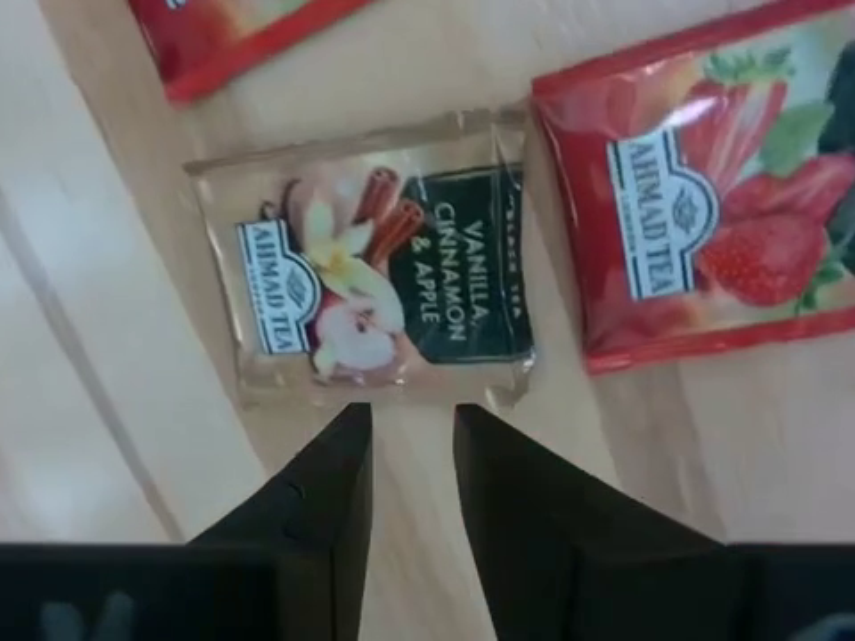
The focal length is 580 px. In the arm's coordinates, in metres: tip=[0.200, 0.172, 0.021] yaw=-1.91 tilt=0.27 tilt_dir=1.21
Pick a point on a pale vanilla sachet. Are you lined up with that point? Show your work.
Pale vanilla sachet: at (383, 267)
Where the gripper would land: (437, 360)
Error right in the image ≈ -0.013 m
Error up in the image ≈ 0.022 m
Image right, in the arm's axes = (cos(yaw), sin(yaw)) = (cos(-1.91), sin(-1.91)) = (-0.333, -0.943)
Image up, in the arm's axes = (-sin(yaw), cos(yaw)) = (0.943, -0.333)
Move = error right × image right + error up × image up = -0.013 × (-0.333, -0.943) + 0.022 × (0.943, -0.333) = (0.025, 0.005) m
Target = tip + move = (0.200, 0.172) + (0.025, 0.005) = (0.225, 0.177) m
Distance to move = √(0.025² + 0.005²) = 0.025 m
Lined up (within 0.02 m)? 0.025 ≥ 0.02, so no
